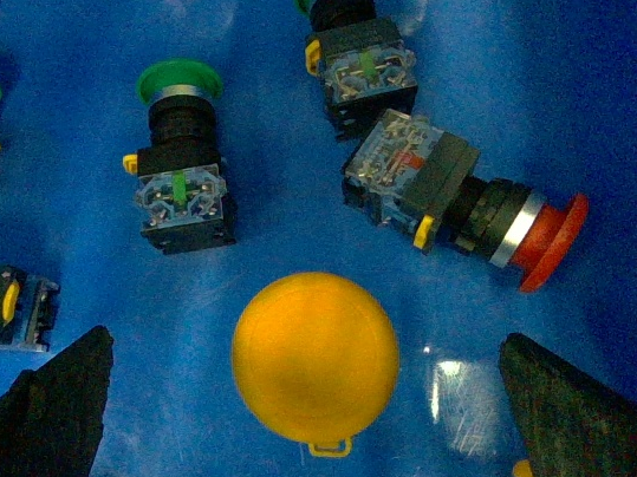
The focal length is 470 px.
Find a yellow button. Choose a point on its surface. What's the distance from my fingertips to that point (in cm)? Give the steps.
Where the fingertips would meet: pixel (299, 339), depth ≈ 10.2 cm
Yellow button: pixel (314, 355), depth ≈ 10.0 cm
Forward = object depth - fingertip depth = 10.0 - 10.2 = -0.2 cm
Right of the fingertips ≈ 0.3 cm
Down from the fingertips ≈ 0.3 cm
Distance = √(forward² + right² + down²) = √((-0.2)² + 0.3² + 0.3²) = 0.5 cm
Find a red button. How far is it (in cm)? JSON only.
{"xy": [494, 216], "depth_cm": 15.3}
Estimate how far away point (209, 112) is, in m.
0.200
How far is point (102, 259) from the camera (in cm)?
20.6
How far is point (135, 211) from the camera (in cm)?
21.3
